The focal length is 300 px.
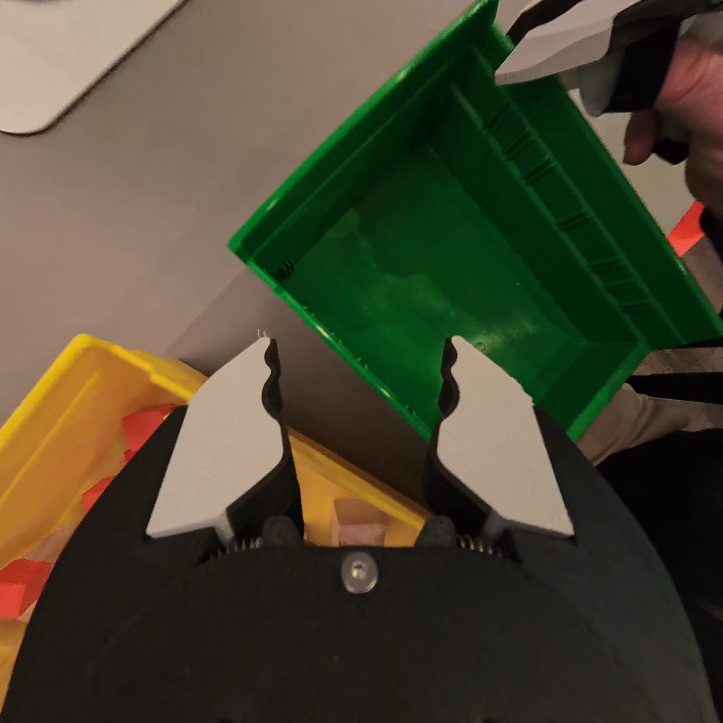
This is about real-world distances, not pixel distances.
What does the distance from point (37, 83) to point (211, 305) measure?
0.181m

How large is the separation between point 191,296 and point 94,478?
0.156 metres

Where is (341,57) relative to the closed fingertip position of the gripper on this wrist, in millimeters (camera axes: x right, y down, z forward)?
(-17, -243, 110)

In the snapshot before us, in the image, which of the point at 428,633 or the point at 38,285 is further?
the point at 38,285

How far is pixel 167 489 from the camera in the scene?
0.065m

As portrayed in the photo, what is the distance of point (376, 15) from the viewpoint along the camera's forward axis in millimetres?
256

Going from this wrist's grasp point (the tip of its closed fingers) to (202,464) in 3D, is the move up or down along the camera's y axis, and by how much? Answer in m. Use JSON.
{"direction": "down", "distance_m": 0.034}

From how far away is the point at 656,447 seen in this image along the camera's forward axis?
337mm

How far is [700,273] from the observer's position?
121.6cm

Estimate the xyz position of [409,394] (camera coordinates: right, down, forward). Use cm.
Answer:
(4.5, 3.1, 28.3)

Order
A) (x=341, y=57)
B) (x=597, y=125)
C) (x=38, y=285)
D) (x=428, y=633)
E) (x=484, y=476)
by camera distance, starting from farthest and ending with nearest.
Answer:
1. (x=597, y=125)
2. (x=341, y=57)
3. (x=38, y=285)
4. (x=484, y=476)
5. (x=428, y=633)

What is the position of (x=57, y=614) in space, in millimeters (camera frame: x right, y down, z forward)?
(-48, 40, 48)

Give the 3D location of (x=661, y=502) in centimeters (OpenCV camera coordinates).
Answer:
(27.3, 12.8, 27.6)

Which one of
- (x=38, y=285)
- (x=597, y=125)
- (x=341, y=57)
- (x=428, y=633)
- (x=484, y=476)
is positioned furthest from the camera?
(x=597, y=125)

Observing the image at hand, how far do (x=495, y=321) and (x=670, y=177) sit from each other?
0.264 meters

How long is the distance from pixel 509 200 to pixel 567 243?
6.0cm

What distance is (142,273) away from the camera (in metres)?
0.233

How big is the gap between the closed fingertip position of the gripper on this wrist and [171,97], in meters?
0.253

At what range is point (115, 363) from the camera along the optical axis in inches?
6.62

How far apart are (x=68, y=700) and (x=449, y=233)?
1.030 feet

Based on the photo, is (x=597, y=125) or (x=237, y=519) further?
(x=597, y=125)

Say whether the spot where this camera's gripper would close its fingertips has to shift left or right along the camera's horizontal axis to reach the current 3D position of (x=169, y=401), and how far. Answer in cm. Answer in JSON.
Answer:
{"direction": "left", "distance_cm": 15.2}

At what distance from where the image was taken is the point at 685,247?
1091 millimetres

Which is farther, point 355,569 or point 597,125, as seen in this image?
point 597,125

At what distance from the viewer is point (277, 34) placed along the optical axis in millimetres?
241

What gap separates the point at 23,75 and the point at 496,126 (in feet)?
1.084

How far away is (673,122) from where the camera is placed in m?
0.190
